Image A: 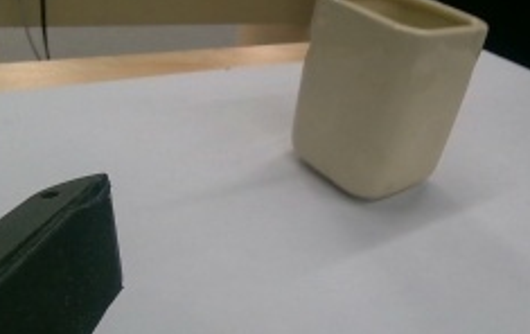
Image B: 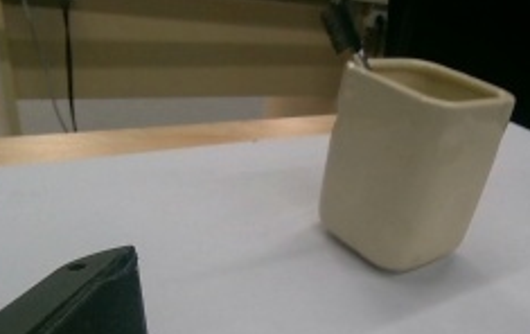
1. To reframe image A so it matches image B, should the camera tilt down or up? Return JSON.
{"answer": "up"}
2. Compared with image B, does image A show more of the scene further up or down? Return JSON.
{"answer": "down"}
